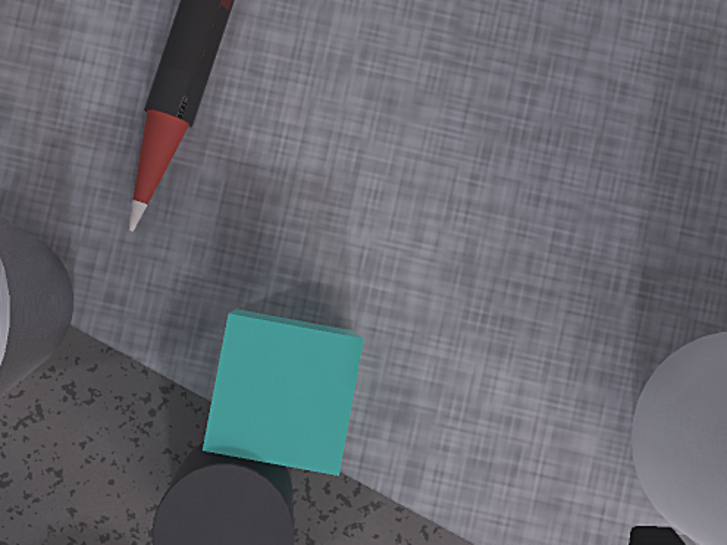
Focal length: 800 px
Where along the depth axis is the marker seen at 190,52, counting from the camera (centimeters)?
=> Around 25.9 cm.
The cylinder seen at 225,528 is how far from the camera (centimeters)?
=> Around 23.1 cm.
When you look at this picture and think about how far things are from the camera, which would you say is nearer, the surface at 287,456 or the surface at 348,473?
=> The surface at 287,456.
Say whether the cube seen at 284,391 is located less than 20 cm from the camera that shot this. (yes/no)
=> No.
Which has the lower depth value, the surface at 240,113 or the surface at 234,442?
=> The surface at 234,442.
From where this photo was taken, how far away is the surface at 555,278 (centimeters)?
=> Around 28.8 cm.
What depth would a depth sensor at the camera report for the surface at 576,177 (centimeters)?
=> Around 28.9 cm.
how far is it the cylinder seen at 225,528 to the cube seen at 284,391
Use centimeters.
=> Around 4.2 cm.
